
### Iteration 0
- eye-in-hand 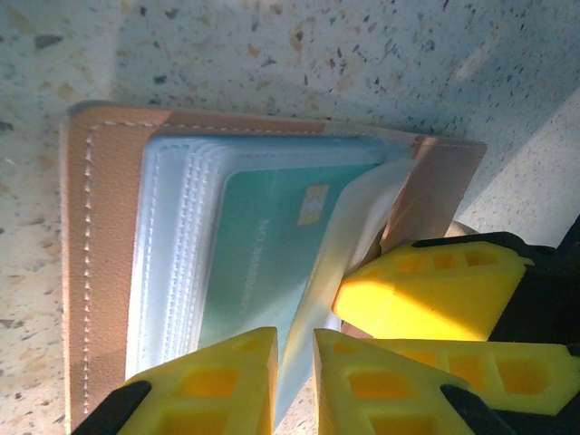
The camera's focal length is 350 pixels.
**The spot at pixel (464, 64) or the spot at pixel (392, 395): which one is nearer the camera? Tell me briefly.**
the spot at pixel (392, 395)

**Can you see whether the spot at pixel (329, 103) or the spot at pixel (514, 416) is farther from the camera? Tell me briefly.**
The spot at pixel (329, 103).

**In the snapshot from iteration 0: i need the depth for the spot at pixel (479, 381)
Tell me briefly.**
Estimated at 8.2 cm.

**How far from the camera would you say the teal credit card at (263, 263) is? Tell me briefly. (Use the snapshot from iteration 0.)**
Maybe 8.6 cm.


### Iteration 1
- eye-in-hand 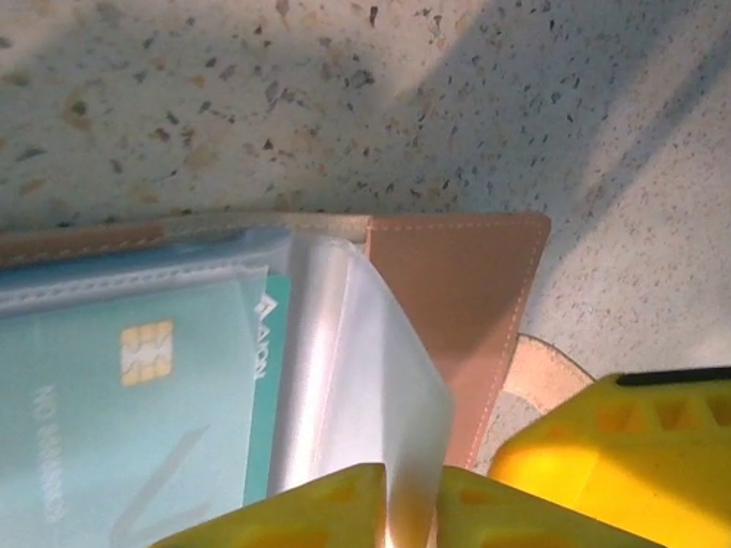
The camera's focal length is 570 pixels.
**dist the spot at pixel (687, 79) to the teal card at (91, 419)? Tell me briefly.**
My estimate is 22.4 cm.

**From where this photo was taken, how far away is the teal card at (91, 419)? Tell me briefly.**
Maybe 9.3 cm.


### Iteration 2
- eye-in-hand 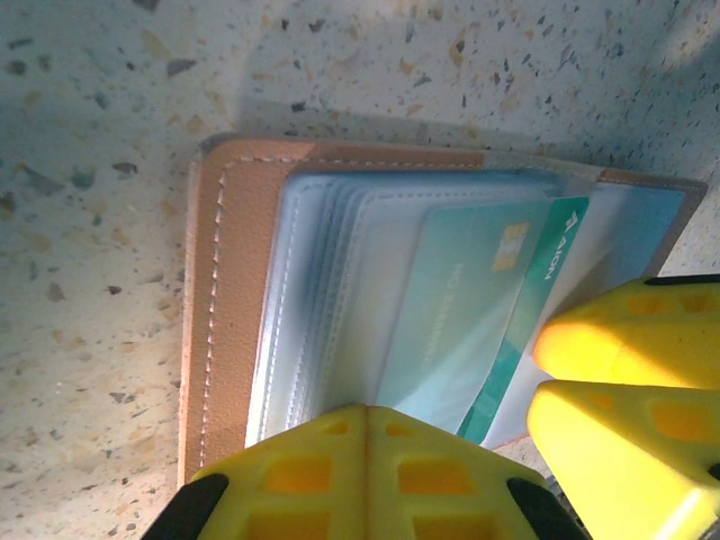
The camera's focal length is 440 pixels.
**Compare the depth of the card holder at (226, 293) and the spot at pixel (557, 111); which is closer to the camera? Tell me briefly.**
The card holder at (226, 293) is the nearer one.


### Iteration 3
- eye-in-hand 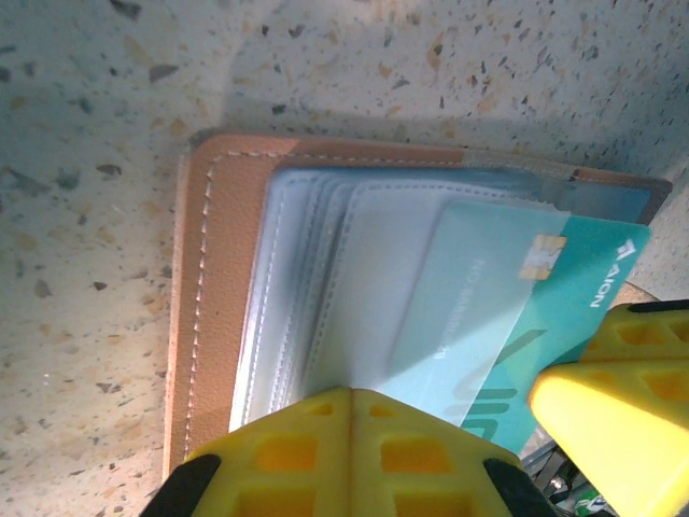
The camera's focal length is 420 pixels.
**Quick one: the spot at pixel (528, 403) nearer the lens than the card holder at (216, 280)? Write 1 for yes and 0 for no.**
0

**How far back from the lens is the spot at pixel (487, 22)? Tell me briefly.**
I'd estimate 7.9 cm.

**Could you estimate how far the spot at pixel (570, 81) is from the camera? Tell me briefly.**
That's 10.4 cm.

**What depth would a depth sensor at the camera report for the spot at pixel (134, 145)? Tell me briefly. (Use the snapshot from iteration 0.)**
The spot at pixel (134, 145) sits about 6.1 cm away.

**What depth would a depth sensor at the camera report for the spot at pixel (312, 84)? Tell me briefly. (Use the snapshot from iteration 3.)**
Approximately 6.6 cm.

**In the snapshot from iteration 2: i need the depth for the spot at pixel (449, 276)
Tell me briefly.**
About 8.5 cm from the camera.

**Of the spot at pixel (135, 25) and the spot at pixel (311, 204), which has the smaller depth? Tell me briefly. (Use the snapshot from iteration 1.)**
The spot at pixel (135, 25) is in front.

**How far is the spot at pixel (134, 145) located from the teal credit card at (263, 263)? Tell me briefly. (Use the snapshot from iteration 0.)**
I get 4.0 cm.

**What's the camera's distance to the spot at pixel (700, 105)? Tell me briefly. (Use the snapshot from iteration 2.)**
Looks like 14.5 cm.

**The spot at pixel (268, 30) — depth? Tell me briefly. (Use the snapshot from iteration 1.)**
10.0 cm from the camera.

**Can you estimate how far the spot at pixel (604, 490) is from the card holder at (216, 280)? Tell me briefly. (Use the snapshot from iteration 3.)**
Somewhere around 10.9 cm.

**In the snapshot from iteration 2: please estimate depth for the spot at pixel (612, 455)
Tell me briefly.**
Maybe 8.6 cm.

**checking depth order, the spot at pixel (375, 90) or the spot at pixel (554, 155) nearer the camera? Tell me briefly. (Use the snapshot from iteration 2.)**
The spot at pixel (375, 90).

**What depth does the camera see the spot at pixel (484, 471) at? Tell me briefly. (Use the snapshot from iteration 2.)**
I'd say 6.4 cm.

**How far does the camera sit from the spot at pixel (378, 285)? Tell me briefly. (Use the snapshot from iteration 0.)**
The spot at pixel (378, 285) sits about 12.4 cm away.

